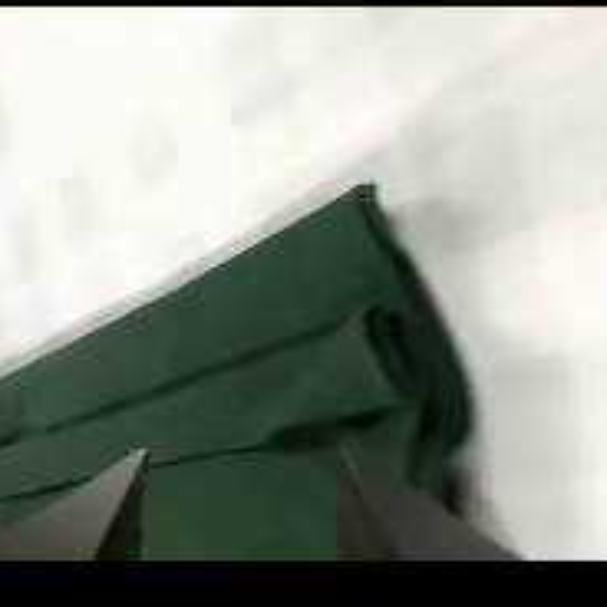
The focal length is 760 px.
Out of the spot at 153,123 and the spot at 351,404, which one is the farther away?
The spot at 153,123

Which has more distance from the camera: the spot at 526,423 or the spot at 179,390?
The spot at 179,390

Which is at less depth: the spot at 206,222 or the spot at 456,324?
The spot at 456,324

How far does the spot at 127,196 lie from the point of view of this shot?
38.3 centimeters

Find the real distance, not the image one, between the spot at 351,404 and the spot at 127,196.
17.9 centimeters

